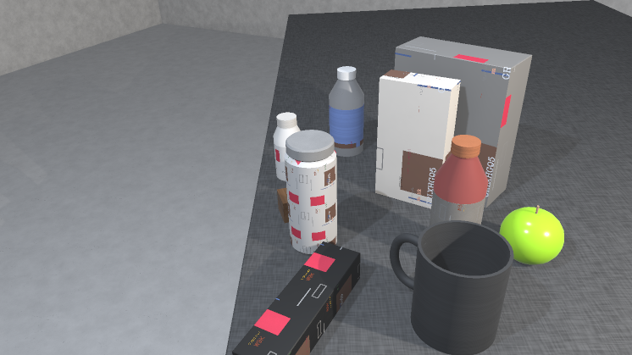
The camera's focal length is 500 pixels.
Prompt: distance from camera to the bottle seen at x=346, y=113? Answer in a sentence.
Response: The bottle seen at x=346, y=113 sits about 80.4cm away.

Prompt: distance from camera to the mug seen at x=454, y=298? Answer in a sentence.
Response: The mug seen at x=454, y=298 sits about 45.5cm away.

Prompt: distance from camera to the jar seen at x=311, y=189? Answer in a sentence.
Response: The jar seen at x=311, y=189 sits about 56.9cm away.

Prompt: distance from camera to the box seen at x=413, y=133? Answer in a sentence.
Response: The box seen at x=413, y=133 sits about 66.3cm away.

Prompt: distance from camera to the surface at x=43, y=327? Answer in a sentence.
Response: The surface at x=43, y=327 sits about 146.1cm away.

